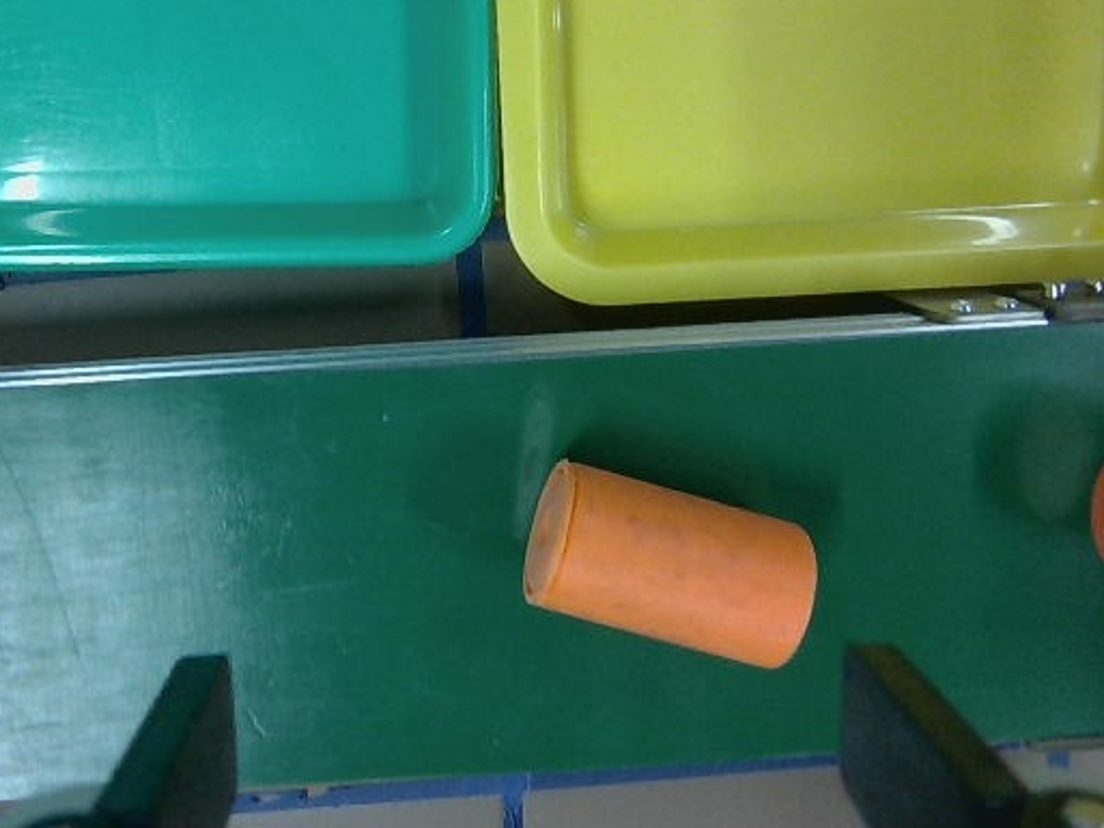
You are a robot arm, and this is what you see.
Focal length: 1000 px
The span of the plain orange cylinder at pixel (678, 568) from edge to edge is 4.6 centimeters.
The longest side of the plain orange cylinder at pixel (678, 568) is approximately 8.9 centimeters.
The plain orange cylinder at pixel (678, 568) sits 30.9 centimeters from the camera.
